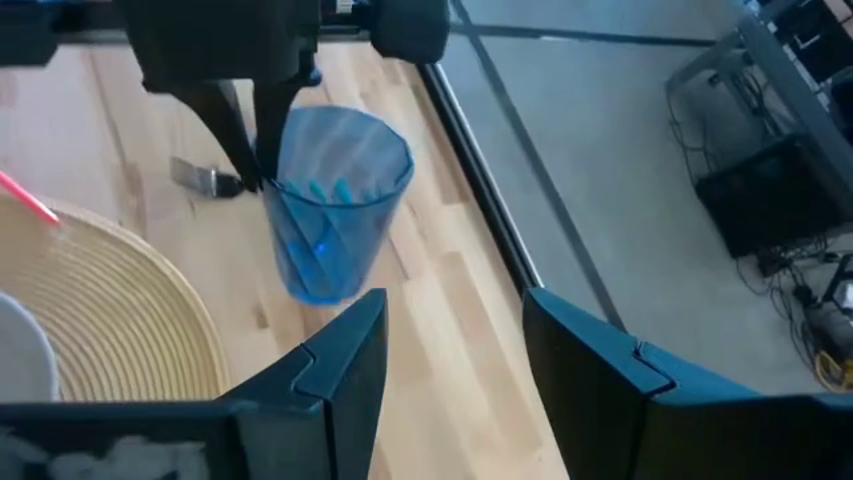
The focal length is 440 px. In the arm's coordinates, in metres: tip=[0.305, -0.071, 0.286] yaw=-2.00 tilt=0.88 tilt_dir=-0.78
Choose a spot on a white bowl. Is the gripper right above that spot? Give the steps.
White bowl: at (28, 359)
Going straight down, the gripper lands at: (298, 404)
Error right in the image ~ -0.170 m
Error up in the image ~ 0.016 m
Image right, in the arm's axes = (cos(yaw), sin(yaw)) = (cos(-2.00), sin(-2.00)) = (-0.416, -0.909)
Image up, in the arm's axes = (-sin(yaw), cos(yaw)) = (0.909, -0.416)
Move = error right * image right + error up * image up = -0.170 * (-0.416, -0.909) + 0.016 * (0.909, -0.416) = (0.085, 0.148) m
Target = tip + move = (0.305, -0.071) + (0.085, 0.148) = (0.390, 0.077) m
Distance to move = sqrt(0.085**2 + 0.148**2) = 0.171 m
Lined up (within 0.02 m)? 0.171 >= 0.02, so no
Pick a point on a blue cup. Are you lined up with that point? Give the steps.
Blue cup: at (333, 192)
Going straight down, the gripper lands at: (298, 404)
Error right in the image ~ -0.015 m (as if seen from straight overhead; perspective puts the point's pixel right of the landing spot)
Error up in the image ~ 0.105 m
Image right, in the arm's axes = (cos(yaw), sin(yaw)) = (cos(-2.00), sin(-2.00)) = (-0.416, -0.909)
Image up, in the arm's axes = (-sin(yaw), cos(yaw)) = (0.909, -0.416)
Move = error right * image right + error up * image up = -0.015 * (-0.416, -0.909) + 0.105 * (0.909, -0.416) = (0.102, -0.030) m
Target = tip + move = (0.305, -0.071) + (0.102, -0.030) = (0.407, -0.101) m
Distance to move = sqrt(0.102**2 + (-0.030)**2) = 0.106 m
Lined up (within 0.02 m)? 0.106 >= 0.02, so no
